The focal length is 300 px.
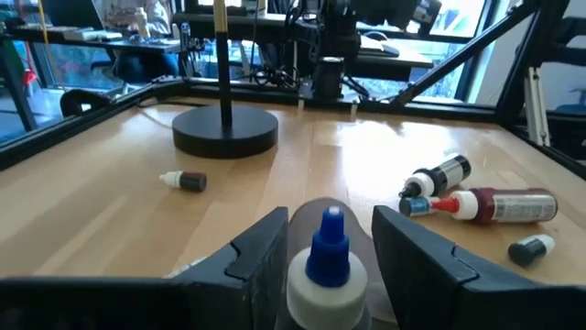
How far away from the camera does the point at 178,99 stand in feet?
2.01

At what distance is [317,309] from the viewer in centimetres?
9.2

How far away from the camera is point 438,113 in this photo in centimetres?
61.7

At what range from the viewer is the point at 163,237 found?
256 mm

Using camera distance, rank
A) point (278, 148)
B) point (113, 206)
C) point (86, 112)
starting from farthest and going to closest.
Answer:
point (86, 112) → point (278, 148) → point (113, 206)

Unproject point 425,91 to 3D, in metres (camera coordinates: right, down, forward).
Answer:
(0.267, -0.158, 0.606)

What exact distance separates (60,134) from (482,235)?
0.54 m

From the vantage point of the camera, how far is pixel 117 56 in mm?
2254

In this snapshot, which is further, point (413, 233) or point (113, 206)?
point (113, 206)

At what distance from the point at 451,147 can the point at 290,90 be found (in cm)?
35.6

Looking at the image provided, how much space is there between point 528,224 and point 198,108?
0.47 meters

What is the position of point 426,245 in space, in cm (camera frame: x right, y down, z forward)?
(3.2, 1.9, 7.2)

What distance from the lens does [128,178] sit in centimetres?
33.7

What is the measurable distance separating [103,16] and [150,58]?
376 millimetres

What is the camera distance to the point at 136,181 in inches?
13.07

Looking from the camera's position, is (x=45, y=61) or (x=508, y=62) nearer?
(x=508, y=62)

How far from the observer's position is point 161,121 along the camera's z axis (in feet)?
1.63

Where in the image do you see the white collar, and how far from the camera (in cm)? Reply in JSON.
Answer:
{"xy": [320, 289], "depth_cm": 9.5}
